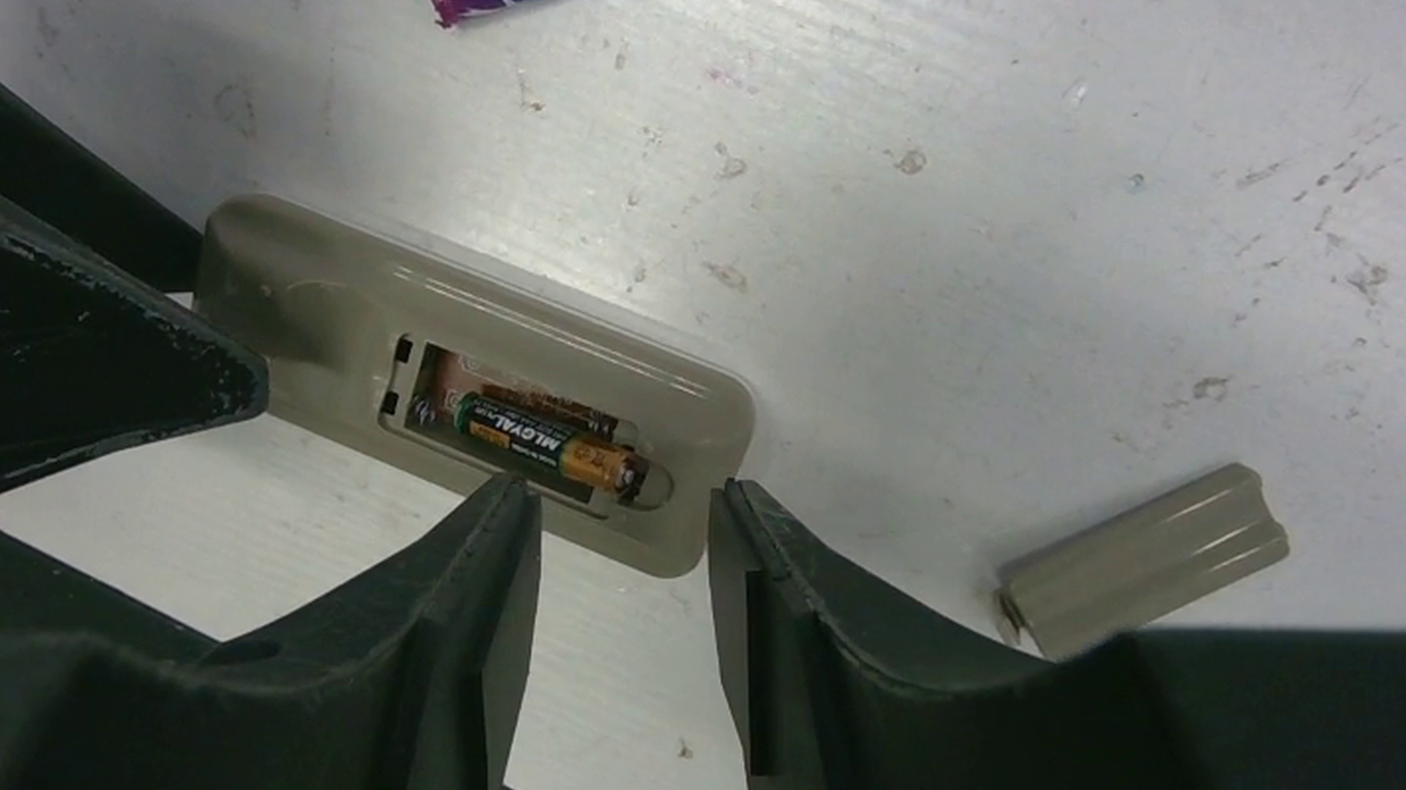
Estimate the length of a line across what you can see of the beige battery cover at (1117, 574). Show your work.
Actual span ≈ 5.7 cm
Endpoints: (1011, 623), (1266, 508)
Span in the image = √((1266 - 1011)² + (623 - 508)²) = 280 px
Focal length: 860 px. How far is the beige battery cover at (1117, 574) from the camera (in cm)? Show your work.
Distance from the camera = focal length × actual span / span in the image = 860 × 5.7 / 280 = 17.5 cm
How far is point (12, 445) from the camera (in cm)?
14.2
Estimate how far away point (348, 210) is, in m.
0.203
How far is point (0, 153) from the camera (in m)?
0.174
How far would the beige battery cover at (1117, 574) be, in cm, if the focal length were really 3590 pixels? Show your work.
Distance from the camera = focal length × actual span / span in the image = 3590 × 5.7 / 280 = 73.1 cm
